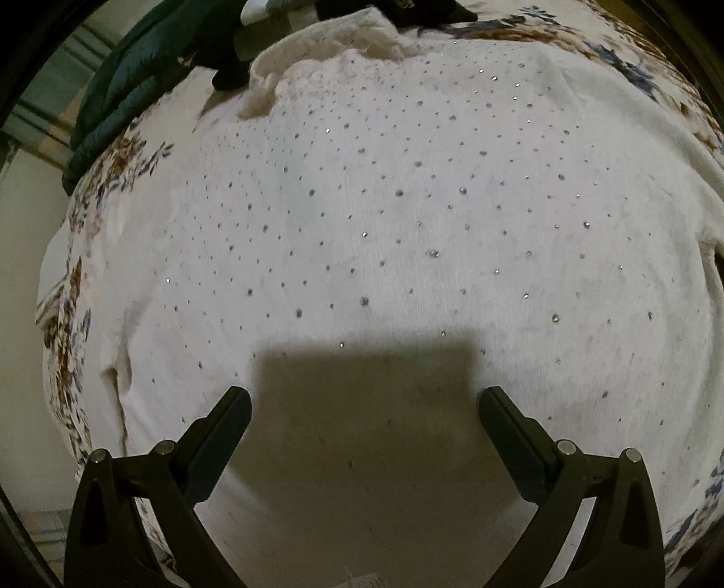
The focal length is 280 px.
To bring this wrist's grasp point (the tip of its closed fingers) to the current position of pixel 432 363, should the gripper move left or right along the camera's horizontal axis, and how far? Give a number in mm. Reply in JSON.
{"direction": "right", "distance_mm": 29}

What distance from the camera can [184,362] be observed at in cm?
15.5

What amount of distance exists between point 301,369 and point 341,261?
5.5cm

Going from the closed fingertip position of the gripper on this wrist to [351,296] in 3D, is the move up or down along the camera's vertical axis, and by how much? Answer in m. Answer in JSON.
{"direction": "up", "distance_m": 0.039}

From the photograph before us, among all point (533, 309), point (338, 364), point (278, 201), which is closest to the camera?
point (533, 309)

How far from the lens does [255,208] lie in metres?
0.158

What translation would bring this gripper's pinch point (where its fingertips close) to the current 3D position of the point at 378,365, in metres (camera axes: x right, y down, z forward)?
(0.007, -0.009, -0.012)

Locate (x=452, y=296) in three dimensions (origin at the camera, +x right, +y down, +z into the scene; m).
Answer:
(0.037, -0.004, 0.110)

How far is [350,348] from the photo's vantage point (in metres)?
0.123

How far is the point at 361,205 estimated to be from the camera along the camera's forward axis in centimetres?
13.2

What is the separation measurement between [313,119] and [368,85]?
0.157 feet

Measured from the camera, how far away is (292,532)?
0.120m

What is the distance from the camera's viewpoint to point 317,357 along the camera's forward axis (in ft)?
0.418

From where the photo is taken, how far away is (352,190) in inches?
5.33

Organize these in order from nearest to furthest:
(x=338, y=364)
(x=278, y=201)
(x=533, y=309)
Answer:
(x=533, y=309), (x=338, y=364), (x=278, y=201)

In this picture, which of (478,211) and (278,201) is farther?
(278,201)

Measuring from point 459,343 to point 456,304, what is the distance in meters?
0.016

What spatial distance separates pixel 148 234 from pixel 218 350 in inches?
6.66

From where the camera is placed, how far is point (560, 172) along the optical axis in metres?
0.100

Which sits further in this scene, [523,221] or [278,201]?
[278,201]

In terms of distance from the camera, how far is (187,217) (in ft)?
0.605

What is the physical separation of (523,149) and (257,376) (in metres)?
0.184

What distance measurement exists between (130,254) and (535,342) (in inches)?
13.61

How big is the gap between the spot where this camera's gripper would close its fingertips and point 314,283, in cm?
5.1

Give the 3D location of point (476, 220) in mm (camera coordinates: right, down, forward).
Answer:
(50, -38, 112)

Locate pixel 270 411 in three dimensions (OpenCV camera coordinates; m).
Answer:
(-0.048, 0.055, 0.132)
